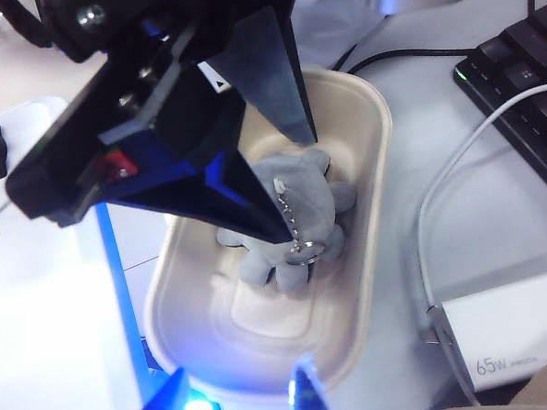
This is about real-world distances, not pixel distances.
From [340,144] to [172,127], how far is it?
0.20 m

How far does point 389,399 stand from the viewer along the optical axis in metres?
0.22

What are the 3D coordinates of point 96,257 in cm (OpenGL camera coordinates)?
(-12.2, -3.6, -29.2)

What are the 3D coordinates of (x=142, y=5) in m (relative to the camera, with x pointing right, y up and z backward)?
(-0.034, 0.053, -0.112)

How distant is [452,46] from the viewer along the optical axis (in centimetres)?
29.6

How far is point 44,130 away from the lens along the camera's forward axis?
345 mm

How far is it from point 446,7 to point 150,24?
0.27 meters

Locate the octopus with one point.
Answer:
(283, 219)

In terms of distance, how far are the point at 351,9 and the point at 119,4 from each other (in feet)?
0.73

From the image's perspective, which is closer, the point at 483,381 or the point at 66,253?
the point at 483,381

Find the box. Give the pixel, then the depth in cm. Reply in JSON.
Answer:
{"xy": [370, 264], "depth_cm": 20.2}

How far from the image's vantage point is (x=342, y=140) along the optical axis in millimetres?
279

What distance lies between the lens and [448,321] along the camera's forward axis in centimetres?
20.5

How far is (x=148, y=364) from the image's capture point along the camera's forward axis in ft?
0.84

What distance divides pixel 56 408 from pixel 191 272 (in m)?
0.12

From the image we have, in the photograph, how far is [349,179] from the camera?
0.27m

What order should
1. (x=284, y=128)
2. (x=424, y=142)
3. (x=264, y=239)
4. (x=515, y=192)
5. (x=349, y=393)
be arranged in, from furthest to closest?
(x=424, y=142) > (x=515, y=192) > (x=349, y=393) > (x=284, y=128) > (x=264, y=239)

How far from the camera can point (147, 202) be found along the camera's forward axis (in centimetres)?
14.1

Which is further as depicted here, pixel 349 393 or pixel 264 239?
pixel 349 393
